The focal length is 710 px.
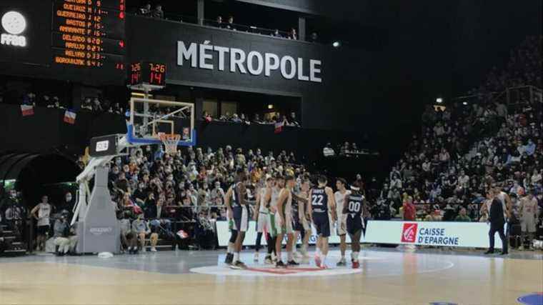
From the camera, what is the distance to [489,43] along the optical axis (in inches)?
1575

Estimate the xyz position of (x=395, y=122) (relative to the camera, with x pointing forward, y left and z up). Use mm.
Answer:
(39406, -6874, 1664)

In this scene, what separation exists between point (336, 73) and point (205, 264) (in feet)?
71.8

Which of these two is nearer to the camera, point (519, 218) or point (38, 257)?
point (38, 257)

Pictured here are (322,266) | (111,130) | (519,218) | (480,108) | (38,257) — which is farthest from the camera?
(480,108)

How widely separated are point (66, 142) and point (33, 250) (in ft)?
23.2

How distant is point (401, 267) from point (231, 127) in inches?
690

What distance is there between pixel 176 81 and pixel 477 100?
1634 centimetres

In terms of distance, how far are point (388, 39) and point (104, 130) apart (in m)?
19.0

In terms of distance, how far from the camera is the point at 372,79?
38.7m

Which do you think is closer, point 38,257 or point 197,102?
point 38,257

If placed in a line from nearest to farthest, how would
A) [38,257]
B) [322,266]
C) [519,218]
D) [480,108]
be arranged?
[322,266] < [38,257] < [519,218] < [480,108]

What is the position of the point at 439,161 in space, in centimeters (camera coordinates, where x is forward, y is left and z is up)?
(3366, -794, -44)

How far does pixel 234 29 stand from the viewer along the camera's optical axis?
3431cm

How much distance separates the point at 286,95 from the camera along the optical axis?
35.5m

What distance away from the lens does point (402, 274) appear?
14.8 meters

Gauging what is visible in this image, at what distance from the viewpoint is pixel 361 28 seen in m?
41.2

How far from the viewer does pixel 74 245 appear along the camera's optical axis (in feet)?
68.3

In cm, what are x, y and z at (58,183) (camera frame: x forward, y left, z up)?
(2556, 765, -111)

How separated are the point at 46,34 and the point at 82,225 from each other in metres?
6.76

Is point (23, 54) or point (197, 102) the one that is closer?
point (23, 54)

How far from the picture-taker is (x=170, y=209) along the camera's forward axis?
24391 mm

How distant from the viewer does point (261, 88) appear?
34750mm
